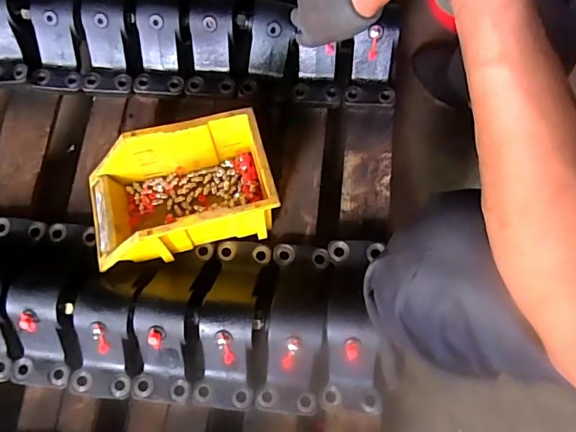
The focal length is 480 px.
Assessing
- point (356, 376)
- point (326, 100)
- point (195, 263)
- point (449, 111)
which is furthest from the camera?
point (449, 111)

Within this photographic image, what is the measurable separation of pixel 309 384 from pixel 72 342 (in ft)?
1.04

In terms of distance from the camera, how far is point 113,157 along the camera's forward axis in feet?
2.16

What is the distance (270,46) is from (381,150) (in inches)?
9.21

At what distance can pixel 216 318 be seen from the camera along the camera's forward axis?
1.953 ft

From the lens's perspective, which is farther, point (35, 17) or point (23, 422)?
point (35, 17)

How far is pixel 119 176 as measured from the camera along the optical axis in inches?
27.43

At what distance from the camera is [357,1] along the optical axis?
1.900 feet

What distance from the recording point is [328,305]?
60.5cm

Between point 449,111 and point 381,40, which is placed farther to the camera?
point 449,111

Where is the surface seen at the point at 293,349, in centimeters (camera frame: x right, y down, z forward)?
(0.7, 16.3, 58.4)

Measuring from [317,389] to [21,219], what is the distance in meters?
0.49

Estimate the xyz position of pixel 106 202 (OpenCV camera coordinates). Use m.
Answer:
(-0.252, -0.019, 0.667)

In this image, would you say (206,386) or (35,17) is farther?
(35,17)

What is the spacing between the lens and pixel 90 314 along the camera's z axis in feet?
1.97

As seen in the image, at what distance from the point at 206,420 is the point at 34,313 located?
0.865 feet

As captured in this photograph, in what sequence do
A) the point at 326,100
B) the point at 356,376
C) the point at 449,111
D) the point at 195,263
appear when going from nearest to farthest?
the point at 356,376
the point at 195,263
the point at 326,100
the point at 449,111

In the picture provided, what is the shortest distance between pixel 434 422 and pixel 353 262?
31.8cm

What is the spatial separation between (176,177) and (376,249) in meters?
0.31

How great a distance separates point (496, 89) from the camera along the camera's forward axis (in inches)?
10.93

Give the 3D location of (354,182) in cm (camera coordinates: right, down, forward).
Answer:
(9.9, -5.1, 72.2)

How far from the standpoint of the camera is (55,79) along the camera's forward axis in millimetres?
772

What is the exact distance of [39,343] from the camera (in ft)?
2.09
